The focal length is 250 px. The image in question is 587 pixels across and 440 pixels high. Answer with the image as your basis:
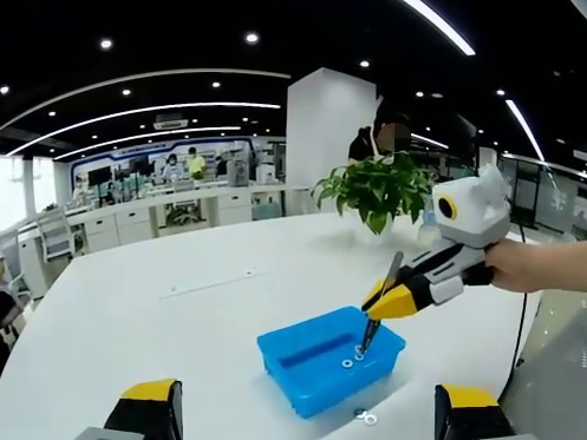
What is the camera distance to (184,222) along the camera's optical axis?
172.30 inches

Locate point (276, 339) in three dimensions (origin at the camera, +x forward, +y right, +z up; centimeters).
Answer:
(30.4, -2.4, -15.7)

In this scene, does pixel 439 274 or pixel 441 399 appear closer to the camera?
pixel 441 399

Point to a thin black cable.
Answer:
(522, 315)

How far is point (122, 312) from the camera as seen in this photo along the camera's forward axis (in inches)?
16.74

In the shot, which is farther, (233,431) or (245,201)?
(245,201)

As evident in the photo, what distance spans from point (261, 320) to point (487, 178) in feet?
1.341

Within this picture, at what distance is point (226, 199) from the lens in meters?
2.706

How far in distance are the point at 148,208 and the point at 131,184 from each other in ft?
9.511

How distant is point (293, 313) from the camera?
0.443m

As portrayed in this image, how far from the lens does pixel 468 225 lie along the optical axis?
19.5 centimetres

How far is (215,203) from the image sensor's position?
2.778 m

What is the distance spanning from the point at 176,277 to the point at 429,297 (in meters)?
0.598

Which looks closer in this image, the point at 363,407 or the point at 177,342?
the point at 363,407

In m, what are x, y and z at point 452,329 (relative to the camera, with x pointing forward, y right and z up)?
(0.358, 0.295, -0.192)

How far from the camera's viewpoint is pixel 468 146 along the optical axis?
1.583 m

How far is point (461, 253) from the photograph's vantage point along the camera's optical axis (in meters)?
0.207

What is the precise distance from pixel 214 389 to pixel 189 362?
0.235 feet
